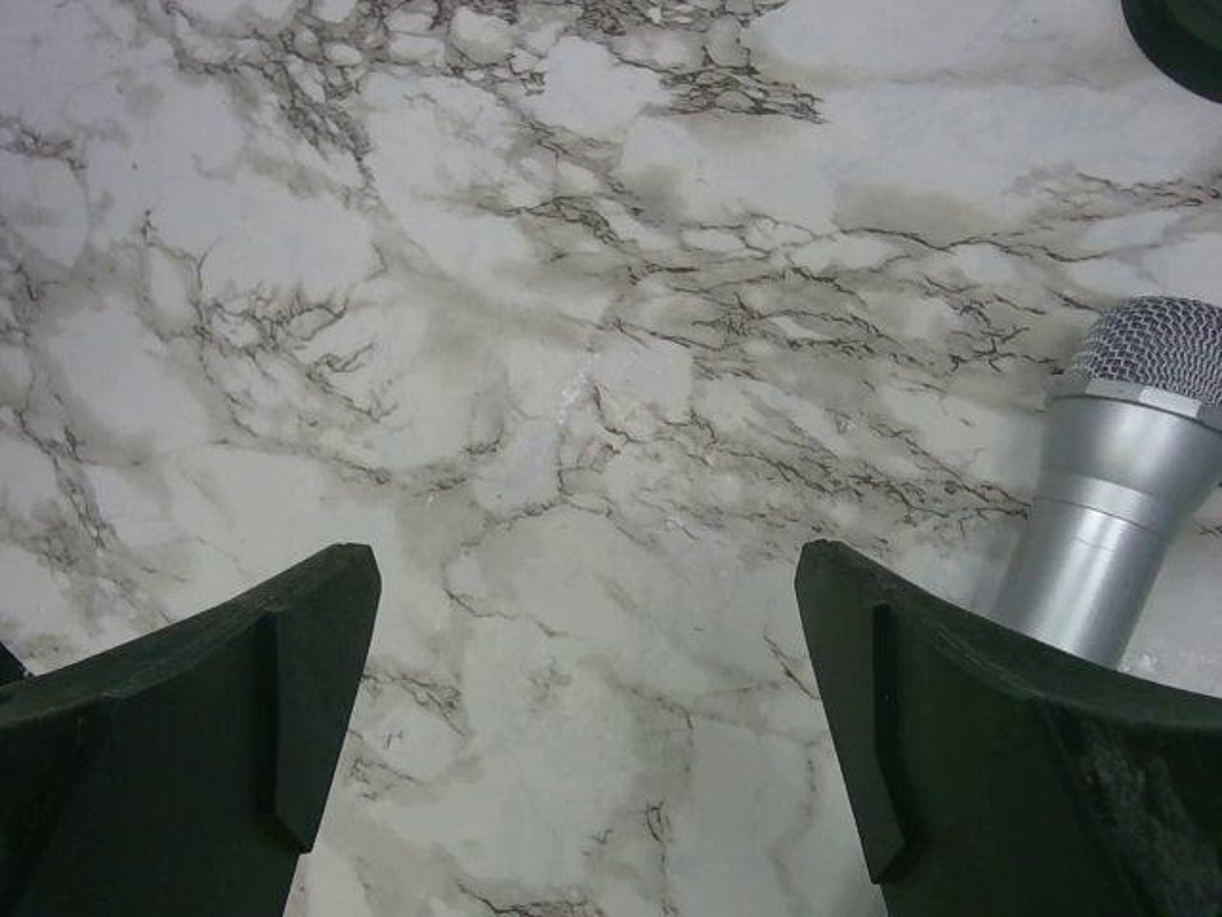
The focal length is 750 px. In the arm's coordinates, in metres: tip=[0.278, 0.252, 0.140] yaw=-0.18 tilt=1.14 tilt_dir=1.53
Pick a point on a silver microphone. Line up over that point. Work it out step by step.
Silver microphone: pixel (1131, 463)
Going straight down, the gripper lands at: (707, 598)
Error right in the picture ≈ 0.122 m
Error up in the picture ≈ 0.027 m
Picture right, in the arm's axes = (cos(yaw), sin(yaw)) = (cos(-0.18), sin(-0.18)) = (0.984, -0.179)
Picture up, in the arm's axes = (-sin(yaw), cos(yaw)) = (0.179, 0.984)
Move = error right × picture right + error up × picture up = 0.122 × (0.984, -0.179) + 0.027 × (0.179, 0.984) = (0.125, 0.005) m
New position = tip + move = (0.278, 0.252) + (0.125, 0.005) = (0.403, 0.257) m
Length of the move = √(0.125² + 0.005²) = 0.125 m
Already lined up (within 0.02 m)? 0.125 ≥ 0.02, so no
